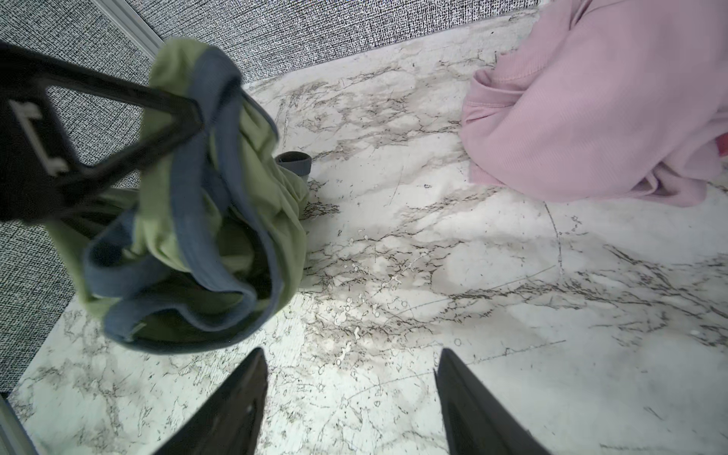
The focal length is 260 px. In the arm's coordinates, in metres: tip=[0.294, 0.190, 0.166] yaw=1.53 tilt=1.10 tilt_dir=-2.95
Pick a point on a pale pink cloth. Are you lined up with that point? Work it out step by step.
Pale pink cloth: at (595, 114)
Spot straight below the gripper: (425, 382)
Gap right in the image: about 0.157 m
Gap up in the image: about 0.148 m
Image right, in the arm's axes = (cos(yaw), sin(yaw)) = (cos(1.53), sin(1.53)) = (0.041, 0.999)
Image up, in the arm's axes = (-sin(yaw), cos(yaw)) = (-0.999, 0.041)
Move = gap right * image right + gap up * image up = 0.157 * (0.041, 0.999) + 0.148 * (-0.999, 0.041) = (-0.141, 0.163) m
New position = tip + move = (0.294, 0.190) + (-0.141, 0.163) = (0.153, 0.353) m
Distance to move = sqrt((-0.141)^2 + 0.163^2) = 0.216 m
Lined up (within 0.02 m)? 0.216 >= 0.02, so no
